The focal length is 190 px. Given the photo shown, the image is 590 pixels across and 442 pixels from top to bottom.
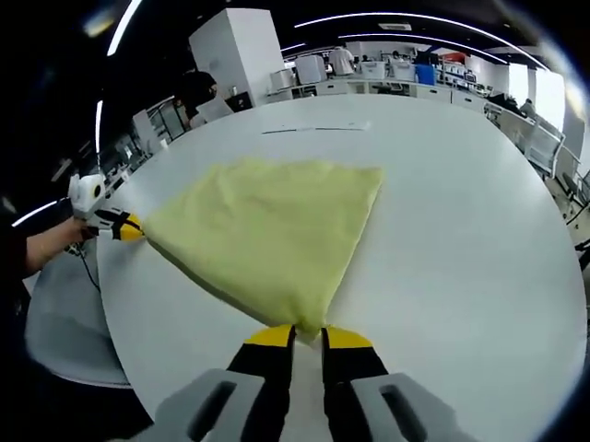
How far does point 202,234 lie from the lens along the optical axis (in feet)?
0.734

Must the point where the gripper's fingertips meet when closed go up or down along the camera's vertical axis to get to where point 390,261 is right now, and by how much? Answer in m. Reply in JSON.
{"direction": "up", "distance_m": 0.033}

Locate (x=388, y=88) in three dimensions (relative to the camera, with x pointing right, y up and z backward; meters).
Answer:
(1.668, 2.913, -2.762)

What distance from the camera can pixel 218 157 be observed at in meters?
0.441

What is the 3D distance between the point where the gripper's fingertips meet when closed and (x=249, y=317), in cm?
5.8

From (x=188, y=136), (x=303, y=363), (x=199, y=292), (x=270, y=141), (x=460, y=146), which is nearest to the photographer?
(x=303, y=363)

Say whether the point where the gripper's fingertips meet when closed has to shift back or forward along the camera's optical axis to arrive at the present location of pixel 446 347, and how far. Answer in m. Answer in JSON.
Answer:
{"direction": "back", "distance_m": 0.038}

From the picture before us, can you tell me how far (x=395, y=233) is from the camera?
167mm

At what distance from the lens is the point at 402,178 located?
0.222 meters

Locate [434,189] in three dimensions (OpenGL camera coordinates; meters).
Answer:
(0.161, 0.057, -0.196)

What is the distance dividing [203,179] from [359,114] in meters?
0.446

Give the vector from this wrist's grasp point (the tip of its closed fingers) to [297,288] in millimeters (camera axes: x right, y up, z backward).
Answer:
(-17, 14, -18)

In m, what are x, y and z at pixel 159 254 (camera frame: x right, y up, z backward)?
(-0.213, -0.028, -0.226)

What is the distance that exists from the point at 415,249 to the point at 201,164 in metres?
0.525

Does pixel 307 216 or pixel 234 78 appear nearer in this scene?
pixel 307 216

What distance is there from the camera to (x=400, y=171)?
0.764 ft

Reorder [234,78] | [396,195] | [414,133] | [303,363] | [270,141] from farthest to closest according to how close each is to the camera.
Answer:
1. [234,78]
2. [270,141]
3. [414,133]
4. [396,195]
5. [303,363]

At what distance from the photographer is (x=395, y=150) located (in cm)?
27.6

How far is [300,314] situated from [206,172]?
38.2cm

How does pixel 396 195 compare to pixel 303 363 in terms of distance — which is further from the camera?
pixel 396 195

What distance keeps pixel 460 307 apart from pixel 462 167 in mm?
238

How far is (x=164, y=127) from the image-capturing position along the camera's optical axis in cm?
409.4

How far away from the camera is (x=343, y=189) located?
21.9cm

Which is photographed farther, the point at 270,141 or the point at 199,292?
the point at 270,141

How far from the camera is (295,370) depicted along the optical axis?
0.108m

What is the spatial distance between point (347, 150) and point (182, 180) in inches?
15.64

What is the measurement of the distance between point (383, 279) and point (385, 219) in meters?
0.067
